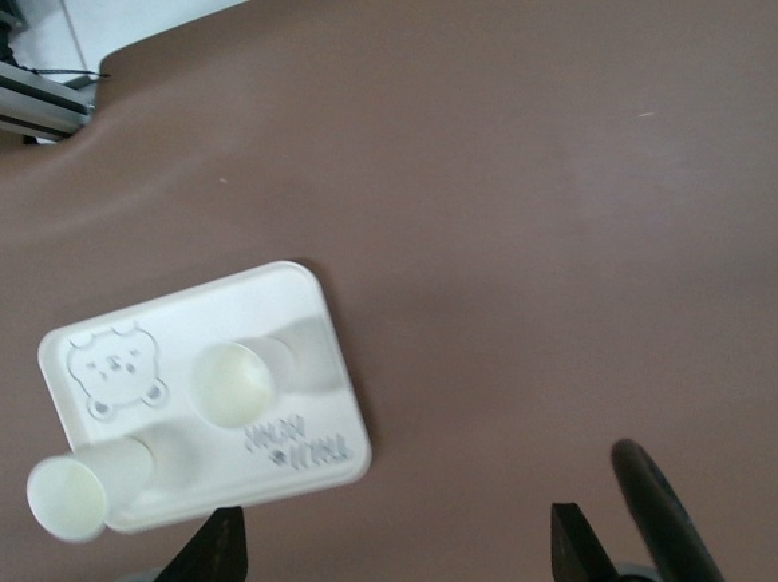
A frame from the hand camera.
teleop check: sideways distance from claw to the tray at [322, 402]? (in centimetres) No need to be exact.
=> Left: 9 centimetres.
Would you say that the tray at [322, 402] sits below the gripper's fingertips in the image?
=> No.
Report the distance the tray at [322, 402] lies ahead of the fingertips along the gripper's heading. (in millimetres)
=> 340 millimetres.
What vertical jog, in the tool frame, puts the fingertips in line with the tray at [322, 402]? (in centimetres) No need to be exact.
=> Down: 6 centimetres.
